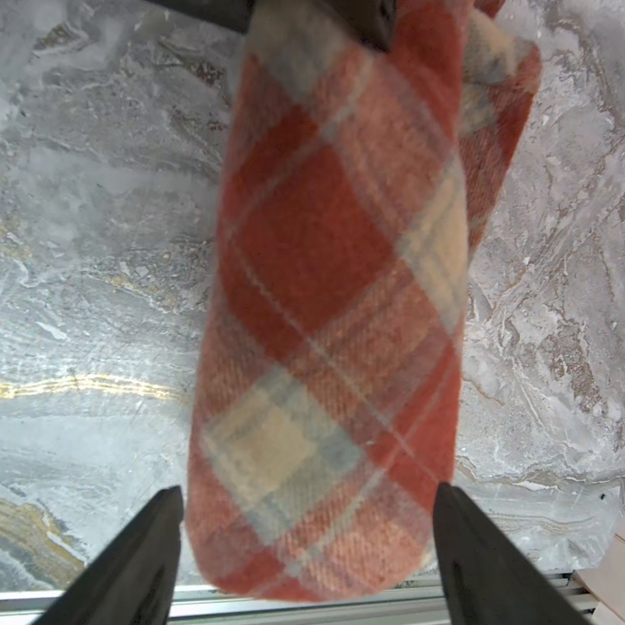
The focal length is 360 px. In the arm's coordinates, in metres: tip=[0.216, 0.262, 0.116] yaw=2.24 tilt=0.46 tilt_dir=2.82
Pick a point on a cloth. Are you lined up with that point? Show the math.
Cloth: pixel (345, 414)
Spot straight below the gripper: (287, 451)
Error right in the picture ≈ 0.019 m
Error up in the picture ≈ 0.011 m
Picture right, in the arm's axes = (cos(yaw), sin(yaw)) = (cos(2.24), sin(2.24)) = (-0.620, 0.784)
Picture up, in the arm's axes = (-sin(yaw), cos(yaw)) = (-0.784, -0.620)
Move = error right · picture right + error up · picture up = 0.019 · (-0.620, 0.784) + 0.011 · (-0.784, -0.620) = (-0.020, 0.008) m
Goal = tip + move = (0.216, 0.262) + (-0.020, 0.008) = (0.196, 0.270) m
Distance to move = √((-0.020)² + 0.008²) = 0.022 m
Lined up (within 0.02 m)? 0.022 ≥ 0.02, so no
